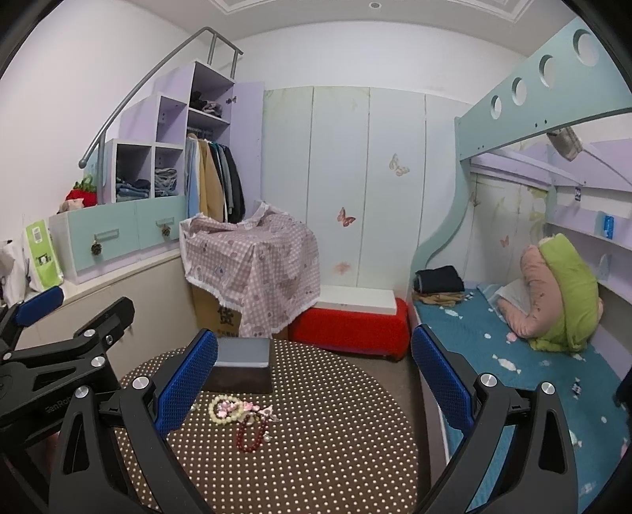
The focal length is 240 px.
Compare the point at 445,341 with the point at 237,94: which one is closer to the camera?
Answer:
point at 445,341
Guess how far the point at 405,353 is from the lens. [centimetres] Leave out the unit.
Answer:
156
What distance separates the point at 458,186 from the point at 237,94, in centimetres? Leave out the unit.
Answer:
176
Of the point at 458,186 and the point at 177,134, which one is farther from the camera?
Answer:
point at 458,186
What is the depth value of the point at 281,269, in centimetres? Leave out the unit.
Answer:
126
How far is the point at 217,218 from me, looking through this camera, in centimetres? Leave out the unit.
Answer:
142
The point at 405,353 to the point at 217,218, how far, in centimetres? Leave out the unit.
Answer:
155
